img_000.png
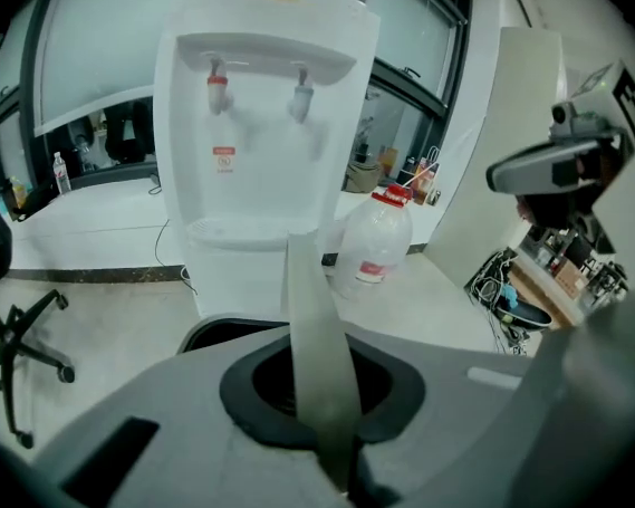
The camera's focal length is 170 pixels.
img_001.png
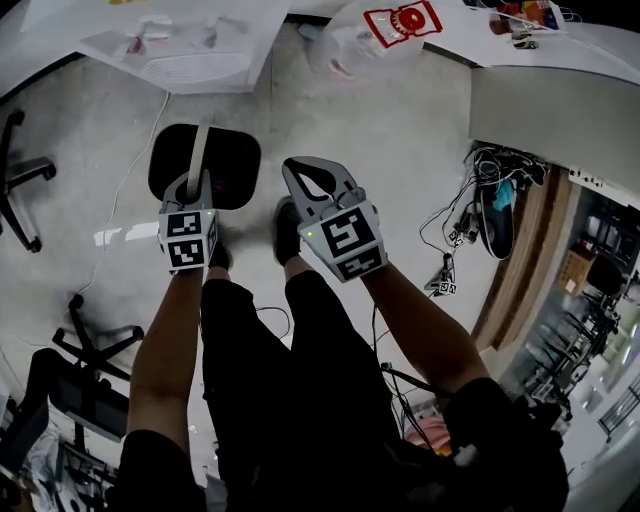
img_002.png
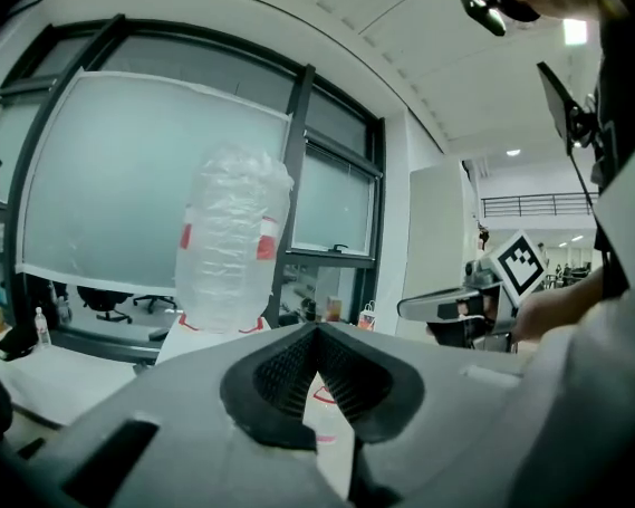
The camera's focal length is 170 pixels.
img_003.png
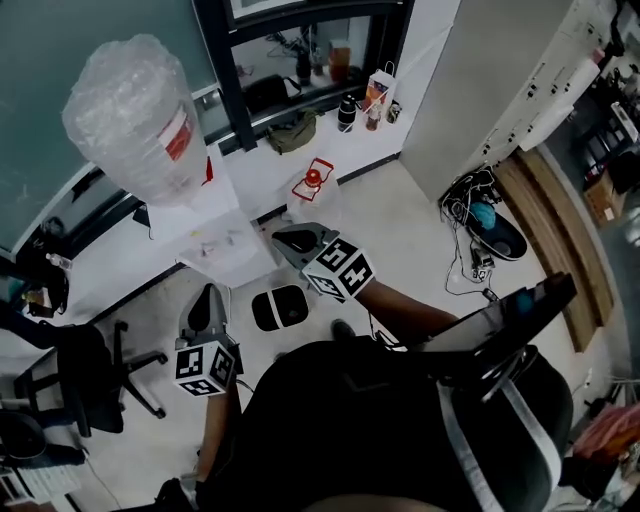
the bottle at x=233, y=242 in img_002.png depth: 12.6 inches
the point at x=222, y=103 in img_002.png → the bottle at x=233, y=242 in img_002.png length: 41.1 inches
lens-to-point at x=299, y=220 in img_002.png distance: 42.7 inches
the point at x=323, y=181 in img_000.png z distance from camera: 10.9 inches
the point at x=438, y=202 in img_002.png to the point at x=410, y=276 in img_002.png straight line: 23.8 inches
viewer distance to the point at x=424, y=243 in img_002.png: 45.2 inches
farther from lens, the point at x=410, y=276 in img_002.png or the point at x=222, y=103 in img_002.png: the point at x=410, y=276 in img_002.png
